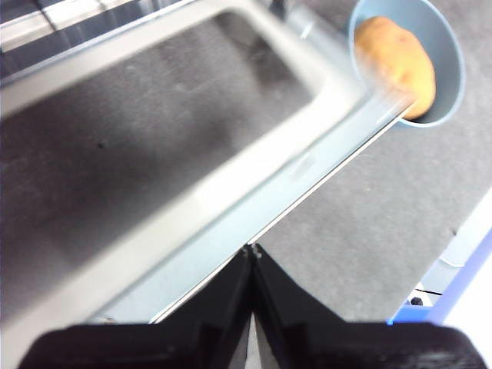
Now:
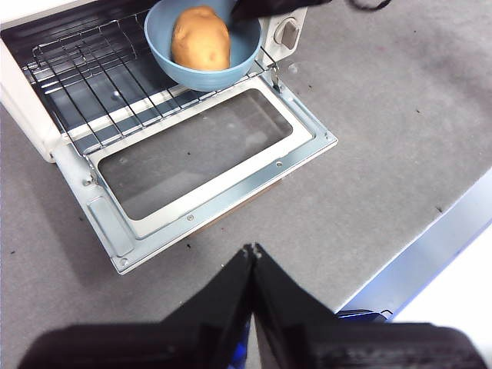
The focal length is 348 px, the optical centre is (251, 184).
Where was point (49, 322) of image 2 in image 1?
out of view
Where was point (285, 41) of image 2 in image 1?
out of view
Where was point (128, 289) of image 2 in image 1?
out of view
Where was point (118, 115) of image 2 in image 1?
out of view
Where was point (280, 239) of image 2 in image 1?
hidden
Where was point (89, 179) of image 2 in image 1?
out of view
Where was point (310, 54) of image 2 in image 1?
out of view
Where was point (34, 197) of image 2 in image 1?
out of view
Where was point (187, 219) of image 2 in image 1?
hidden
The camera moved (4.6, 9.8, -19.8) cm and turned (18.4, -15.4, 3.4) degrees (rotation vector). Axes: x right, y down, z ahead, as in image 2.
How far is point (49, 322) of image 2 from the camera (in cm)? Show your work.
Same point in image 1: out of view, so can't triangulate
Estimated depth ~ 34.2 cm
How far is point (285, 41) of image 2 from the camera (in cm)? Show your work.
Same point in image 1: out of view, so can't triangulate
Estimated depth ~ 46.8 cm
